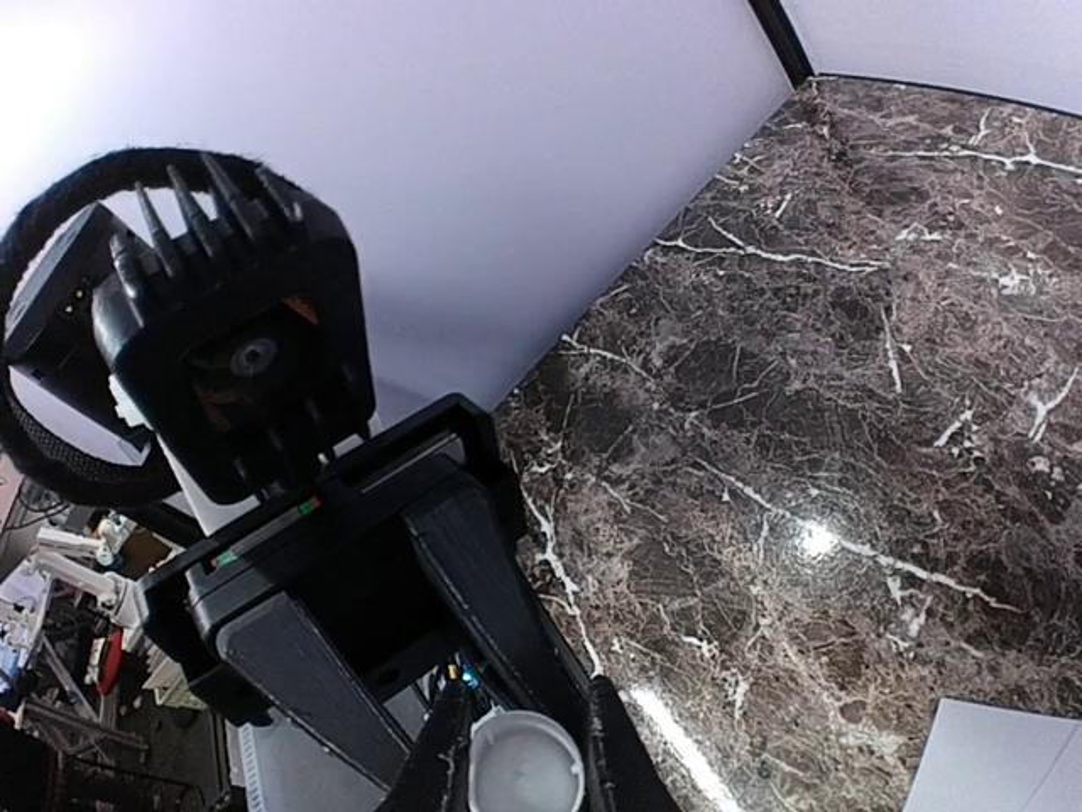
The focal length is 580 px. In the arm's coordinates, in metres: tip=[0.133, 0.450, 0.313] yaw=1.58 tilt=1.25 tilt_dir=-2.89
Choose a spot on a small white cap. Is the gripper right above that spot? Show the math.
Small white cap: at (524, 757)
Where the gripper would land: (527, 701)
Offset right in the picture ≈ 0.011 m
Offset up in the picture ≈ -0.012 m
Picture right, in the arm's axes = (cos(yaw), sin(yaw)) = (cos(1.58), sin(1.58)) = (-0.009, 1.000)
Picture up, in the arm's axes = (-sin(yaw), cos(yaw)) = (-1.000, -0.009)
Move = offset right × picture right + offset up × picture up = 0.011 × (-0.009, 1.000) + (-0.012) × (-1.000, -0.009) = (0.012, 0.011) m
Goal = tip + move = (0.133, 0.450) + (0.012, 0.011) = (0.145, 0.461) m
Distance to move = √(0.012² + 0.011²) = 0.016 m
Lined up (within 0.02 m)? 0.016 < 0.02, so yes
